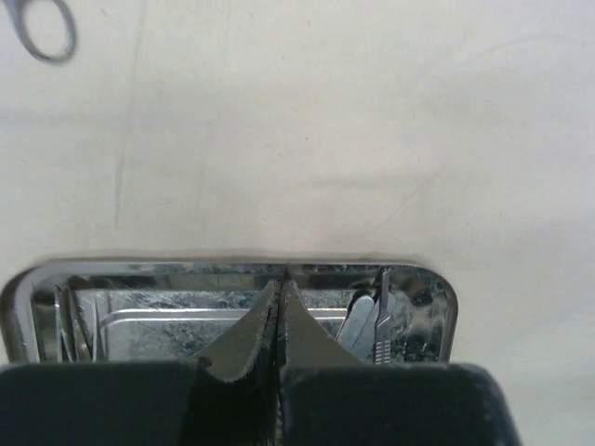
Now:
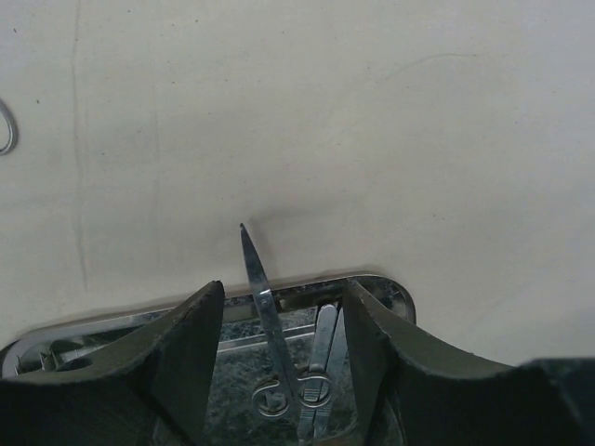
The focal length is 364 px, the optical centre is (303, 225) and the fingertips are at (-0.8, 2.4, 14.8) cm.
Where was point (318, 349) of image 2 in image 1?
[345, 340]
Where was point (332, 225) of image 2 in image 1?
[389, 204]
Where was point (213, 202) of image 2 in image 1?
[268, 155]
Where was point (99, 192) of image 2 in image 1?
[148, 123]
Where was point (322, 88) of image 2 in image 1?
[410, 51]
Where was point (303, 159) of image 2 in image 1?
[374, 126]
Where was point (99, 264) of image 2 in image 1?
[134, 201]
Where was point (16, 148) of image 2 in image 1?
[71, 57]
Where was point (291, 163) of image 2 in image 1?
[361, 128]
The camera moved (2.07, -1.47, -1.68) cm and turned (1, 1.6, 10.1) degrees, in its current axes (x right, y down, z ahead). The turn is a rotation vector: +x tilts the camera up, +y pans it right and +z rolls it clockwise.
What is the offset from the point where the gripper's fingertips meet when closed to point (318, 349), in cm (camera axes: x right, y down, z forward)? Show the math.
Same point in image 1: (345, 340)
Lens distortion: small
Without the rotation = (345, 340) rotated by (-1, -1.6, -10.1) degrees = (355, 338)
Shift in x = 355 − 318 = 37 px
Pixels from centre = 355 − 303 = 52 px
Depth = (focal length × move right − pixels from centre × move ahead) ÷ shift = (364 × 2.07 − 52 × (-1.68)) ÷ 37 = (753.48 − (-87.36)) ÷ 37 = 840.84 ÷ 37 = 22.7 cm
Right of the camera = (x − centre x) × depth ÷ focal length = (318 − 303) × 22.7 ÷ 364 = 0.9 cm
Down from the camera = (y − centre y) × depth ÷ focal length = (349 − 225) × 22.7 ÷ 364 = 7.7 cm
From the fingertips = (right, down, depth) − fingertips = (0.9, 7.7, 22.7) − (-0.8, 2.4, 14.8) = (1.7, 5.3, 7.9) cm
If I closed now, would that point be between the fingertips? no
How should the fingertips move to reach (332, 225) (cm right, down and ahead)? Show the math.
Same point in image 1: (389, 204)
Lens distortion: small
Without the rotation = (389, 204) rotated by (-1, -1.6, -10.1) degrees = (374, 197)
Shift in x = 374 − 332 = 42 px
Pixels from centre = 374 − 303 = 71 px
Depth = (focal length × move right − pixels from centre × move ahead) ÷ shift = (364 × 2.07 − 71 × (-1.68)) ÷ 42 = (753.48 − (-119.28)) ÷ 42 = 872.76 ÷ 42 = 20.8 cm
Right of the camera = (x − centre x) × depth ÷ focal length = (332 − 303) × 20.8 ÷ 364 = 1.7 cm
Down from the camera = (y − centre y) × depth ÷ focal length = (225 − 225) × 20.8 ÷ 364 = 0.0 cm
From the fingertips = (right, down, depth) − fingertips = (1.7, 0.0, 20.8) − (-0.8, 2.4, 14.8) = (2.5, -2.4, 6.0) cm
If I closed now, would that point be between the fingertips? no
